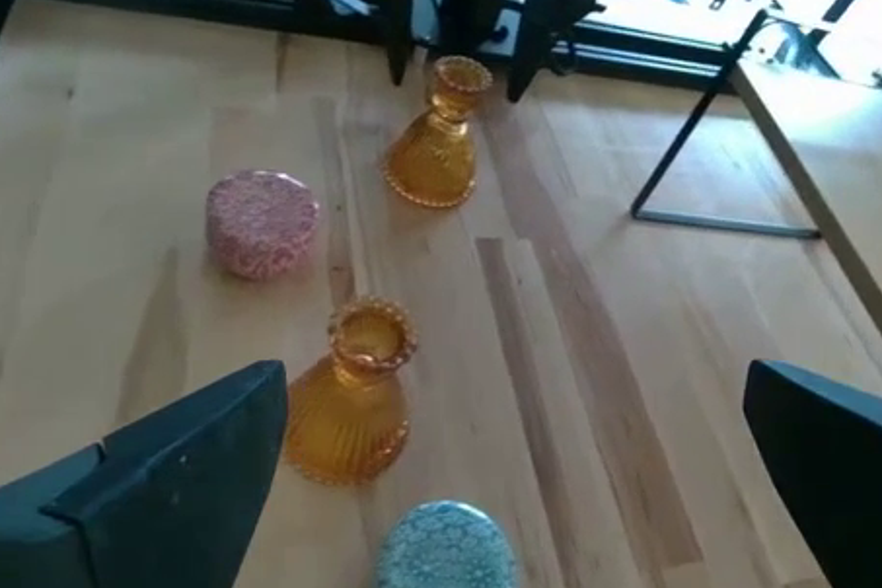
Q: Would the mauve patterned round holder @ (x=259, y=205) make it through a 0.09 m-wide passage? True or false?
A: true
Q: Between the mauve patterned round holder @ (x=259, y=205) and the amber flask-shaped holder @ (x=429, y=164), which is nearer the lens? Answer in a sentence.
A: Of the two, the amber flask-shaped holder @ (x=429, y=164) and the mauve patterned round holder @ (x=259, y=205), the one nearest the camera is the mauve patterned round holder.
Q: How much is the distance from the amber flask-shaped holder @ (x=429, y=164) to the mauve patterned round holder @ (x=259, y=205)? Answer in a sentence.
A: Taking depth into account, the amber flask-shaped holder @ (x=429, y=164) and the mauve patterned round holder @ (x=259, y=205) are 0.129 m apart.
